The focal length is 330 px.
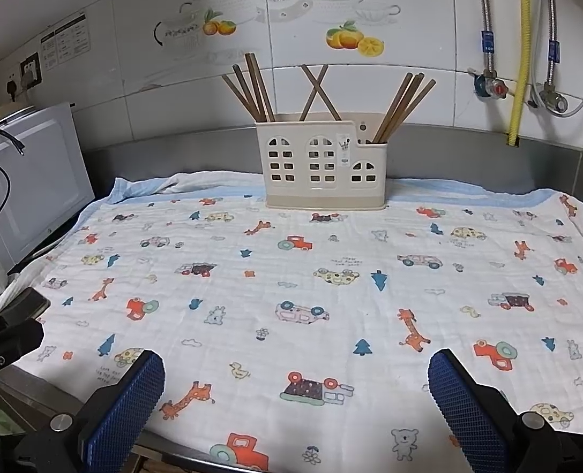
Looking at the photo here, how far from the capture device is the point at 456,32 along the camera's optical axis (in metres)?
0.449

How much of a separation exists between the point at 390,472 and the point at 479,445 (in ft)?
0.519

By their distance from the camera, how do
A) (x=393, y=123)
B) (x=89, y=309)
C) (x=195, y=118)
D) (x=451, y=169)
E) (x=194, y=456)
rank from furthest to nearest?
(x=195, y=118)
(x=451, y=169)
(x=393, y=123)
(x=89, y=309)
(x=194, y=456)

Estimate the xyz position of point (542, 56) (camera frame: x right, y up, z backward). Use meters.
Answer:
(0.463, 0.349, -0.411)

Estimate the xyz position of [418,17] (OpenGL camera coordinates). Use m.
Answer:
(0.218, 0.387, -0.452)

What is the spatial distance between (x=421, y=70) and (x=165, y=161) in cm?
53.3

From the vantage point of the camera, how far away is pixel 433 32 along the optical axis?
460mm

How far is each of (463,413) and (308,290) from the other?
0.933 ft

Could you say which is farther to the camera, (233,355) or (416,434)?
(233,355)

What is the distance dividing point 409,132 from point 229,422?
53.4cm

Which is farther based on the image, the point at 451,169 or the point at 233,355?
the point at 451,169

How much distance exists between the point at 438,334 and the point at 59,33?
94.3cm

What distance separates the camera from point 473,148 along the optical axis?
53.2 cm

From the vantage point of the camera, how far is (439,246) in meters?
0.406

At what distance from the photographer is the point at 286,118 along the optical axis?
20.04 inches

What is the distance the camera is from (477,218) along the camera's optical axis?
1.520ft

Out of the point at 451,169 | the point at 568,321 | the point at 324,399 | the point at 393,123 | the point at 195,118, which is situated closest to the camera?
the point at 324,399

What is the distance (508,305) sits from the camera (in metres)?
0.298

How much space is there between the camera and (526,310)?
28.6cm

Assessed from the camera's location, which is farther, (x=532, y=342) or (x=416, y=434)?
(x=532, y=342)

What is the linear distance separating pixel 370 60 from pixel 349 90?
0.227 ft

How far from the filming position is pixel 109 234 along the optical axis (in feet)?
1.698

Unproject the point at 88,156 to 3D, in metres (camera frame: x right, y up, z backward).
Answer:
(-0.484, 0.201, -0.668)
